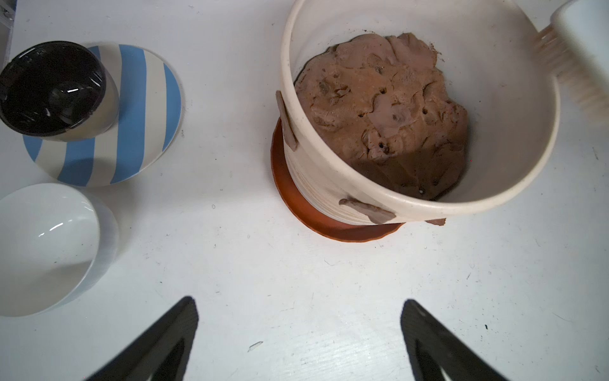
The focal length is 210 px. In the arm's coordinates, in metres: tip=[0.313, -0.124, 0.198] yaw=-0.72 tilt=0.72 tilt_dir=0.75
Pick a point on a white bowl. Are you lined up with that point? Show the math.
White bowl: at (58, 226)
Spot straight below the gripper: (288, 266)
Offset right in the image ≈ -0.269 m
Offset up in the image ≈ 0.044 m
Image right, in the arm's axes = (cos(yaw), sin(yaw)) = (cos(-0.72), sin(-0.72)) = (0.752, -0.659)
Image up, in the arm's axes = (-sin(yaw), cos(yaw)) = (0.659, 0.752)
Move = offset right × image right + offset up × image up = -0.269 × (0.752, -0.659) + 0.044 × (0.659, 0.752) = (-0.173, 0.210) m
Target = tip + move = (0.313, -0.124) + (-0.173, 0.210) = (0.140, 0.086) m
Length of the move = √((-0.173)² + 0.210²) = 0.272 m
Lined up (within 0.02 m)? 0.272 ≥ 0.02, so no
